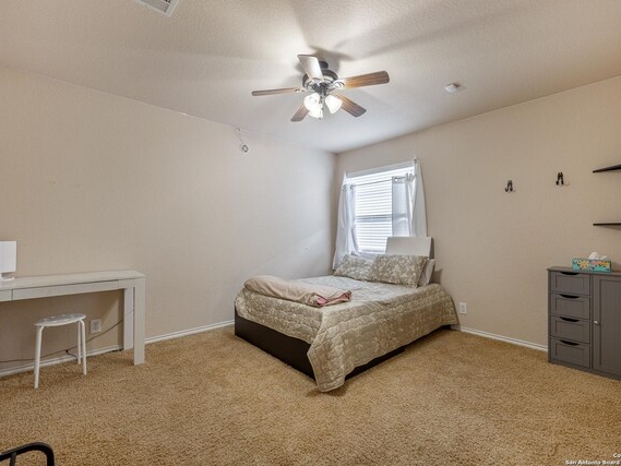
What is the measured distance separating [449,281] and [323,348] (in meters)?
2.17

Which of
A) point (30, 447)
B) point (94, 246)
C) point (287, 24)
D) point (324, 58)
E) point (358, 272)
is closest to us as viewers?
point (30, 447)

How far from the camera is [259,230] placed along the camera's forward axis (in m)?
3.97

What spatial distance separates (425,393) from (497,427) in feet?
1.52

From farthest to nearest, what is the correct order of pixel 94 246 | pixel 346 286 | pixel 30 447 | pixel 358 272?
pixel 358 272
pixel 346 286
pixel 94 246
pixel 30 447

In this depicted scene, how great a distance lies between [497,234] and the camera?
3.21 metres

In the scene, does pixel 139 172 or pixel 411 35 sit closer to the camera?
pixel 411 35

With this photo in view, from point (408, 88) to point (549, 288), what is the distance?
2.22 meters

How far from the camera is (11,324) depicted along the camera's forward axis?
7.77 ft

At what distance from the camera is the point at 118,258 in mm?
2905

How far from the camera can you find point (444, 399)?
203 cm

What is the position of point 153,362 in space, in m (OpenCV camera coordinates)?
(-1.38, 1.14, 2.59)

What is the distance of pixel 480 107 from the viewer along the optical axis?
313cm

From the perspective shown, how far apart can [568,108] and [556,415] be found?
8.62 feet

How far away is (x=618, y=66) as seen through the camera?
2.35 m

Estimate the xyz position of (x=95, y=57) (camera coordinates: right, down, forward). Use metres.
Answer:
(-1.65, -1.35, 2.26)

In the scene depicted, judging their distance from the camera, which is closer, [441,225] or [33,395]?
[33,395]

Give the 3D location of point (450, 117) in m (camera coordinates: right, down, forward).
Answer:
(1.61, -1.33, 3.40)

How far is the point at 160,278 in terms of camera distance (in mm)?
3160

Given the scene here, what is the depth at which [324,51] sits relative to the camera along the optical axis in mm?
2203

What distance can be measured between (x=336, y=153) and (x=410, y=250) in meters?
2.10

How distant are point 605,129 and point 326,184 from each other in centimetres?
322

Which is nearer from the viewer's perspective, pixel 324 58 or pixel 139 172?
pixel 324 58
